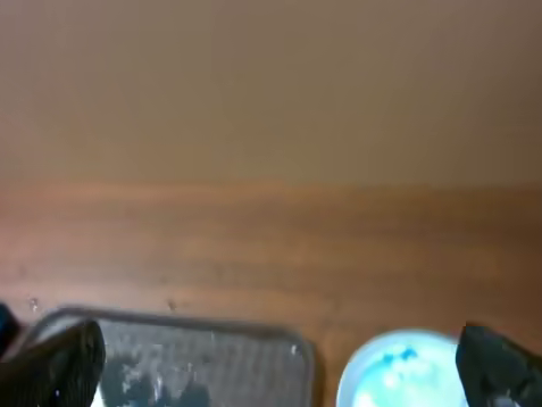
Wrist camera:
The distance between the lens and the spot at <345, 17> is 0.475m.
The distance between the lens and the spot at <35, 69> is 0.605m.
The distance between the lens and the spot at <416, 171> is 0.632m.
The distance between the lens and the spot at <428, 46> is 0.483m.
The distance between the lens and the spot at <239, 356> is 0.463m.
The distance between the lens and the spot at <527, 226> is 0.541m.
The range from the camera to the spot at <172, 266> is 0.589m.
